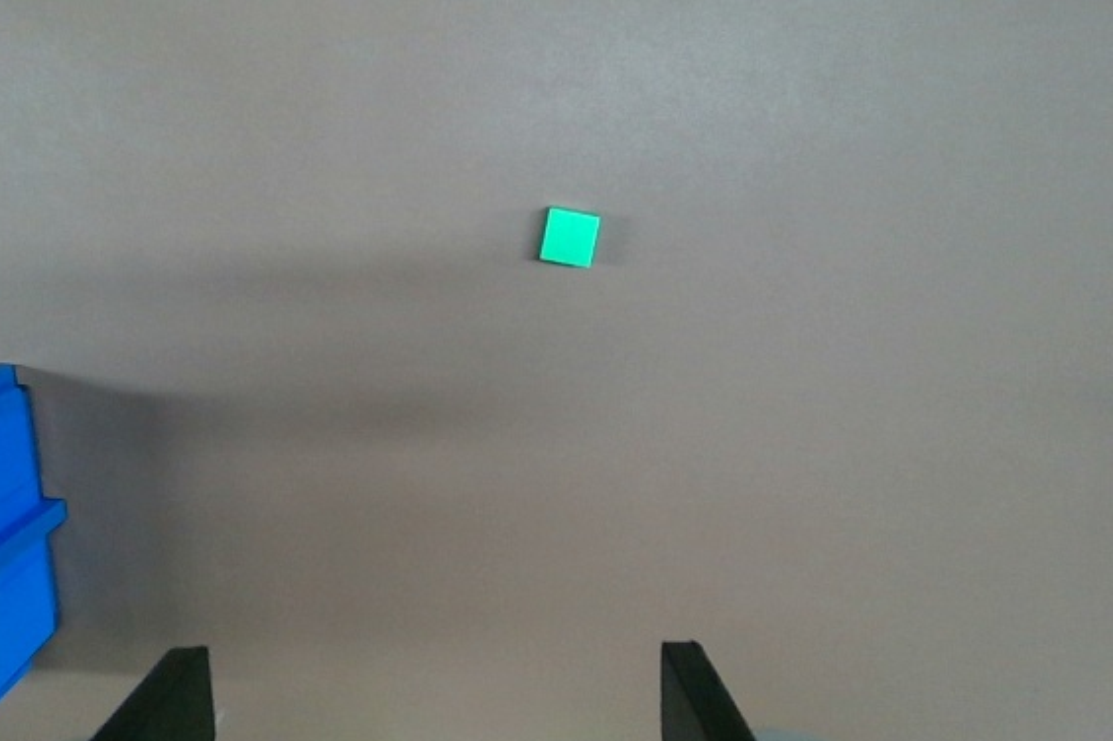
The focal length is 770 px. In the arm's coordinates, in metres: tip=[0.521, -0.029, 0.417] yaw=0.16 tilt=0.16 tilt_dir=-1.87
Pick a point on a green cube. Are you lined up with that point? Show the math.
Green cube: at (572, 229)
Going straight down, the gripper lands at: (508, 314)
Gap right in the picture: about 0.046 m
Gap up in the picture: about 0.063 m
Picture right, in the arm's axes = (cos(yaw), sin(yaw)) = (cos(0.16), sin(0.16)) = (0.987, 0.159)
Picture up, in the arm's axes = (-sin(yaw), cos(yaw)) = (-0.159, 0.987)
Move = gap right * picture right + gap up * picture up = 0.046 * (0.987, 0.159) + 0.063 * (-0.159, 0.987) = (0.035, 0.069) m
Target = tip + move = (0.521, -0.029) + (0.035, 0.069) = (0.556, 0.040) m
Length of the move = sqrt(0.035^2 + 0.069^2) = 0.077 m
Lined up (within 0.02 m)? 0.077 >= 0.02, so no
